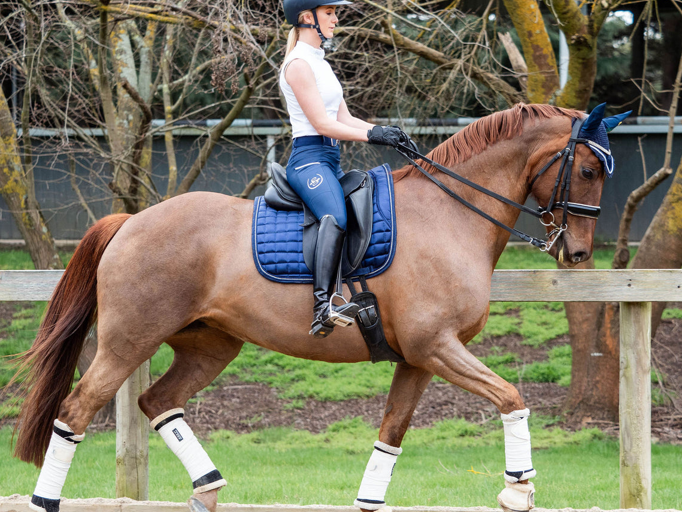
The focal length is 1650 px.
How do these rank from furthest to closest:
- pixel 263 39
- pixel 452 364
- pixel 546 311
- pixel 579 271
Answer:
pixel 546 311 > pixel 263 39 > pixel 579 271 > pixel 452 364

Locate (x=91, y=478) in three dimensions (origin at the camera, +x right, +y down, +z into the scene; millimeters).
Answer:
(-1902, 1696, 12565)

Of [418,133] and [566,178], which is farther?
[418,133]

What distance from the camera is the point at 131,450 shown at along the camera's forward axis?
31.4ft

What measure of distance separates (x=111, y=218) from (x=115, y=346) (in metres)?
0.92

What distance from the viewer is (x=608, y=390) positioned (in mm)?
15945

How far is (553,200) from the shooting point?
7867mm

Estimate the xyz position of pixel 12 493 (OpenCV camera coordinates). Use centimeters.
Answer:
(-227, 164, 1137)

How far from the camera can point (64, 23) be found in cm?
1473

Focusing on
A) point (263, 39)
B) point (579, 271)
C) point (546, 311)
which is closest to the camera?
point (579, 271)

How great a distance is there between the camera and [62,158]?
23.8 m

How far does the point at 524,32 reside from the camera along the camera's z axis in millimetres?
14631

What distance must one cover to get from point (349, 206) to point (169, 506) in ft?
7.24

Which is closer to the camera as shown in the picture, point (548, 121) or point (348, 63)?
point (548, 121)

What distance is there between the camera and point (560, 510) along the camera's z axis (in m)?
8.73

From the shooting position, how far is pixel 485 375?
297 inches

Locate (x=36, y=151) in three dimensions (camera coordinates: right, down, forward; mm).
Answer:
(-4344, -1485, 23484)

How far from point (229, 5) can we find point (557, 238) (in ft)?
15.5

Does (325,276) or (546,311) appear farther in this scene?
(546,311)

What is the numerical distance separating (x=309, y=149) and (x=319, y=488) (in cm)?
420

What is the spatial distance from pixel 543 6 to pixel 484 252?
20700mm

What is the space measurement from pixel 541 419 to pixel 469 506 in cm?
608

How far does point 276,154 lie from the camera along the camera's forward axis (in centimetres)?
1982
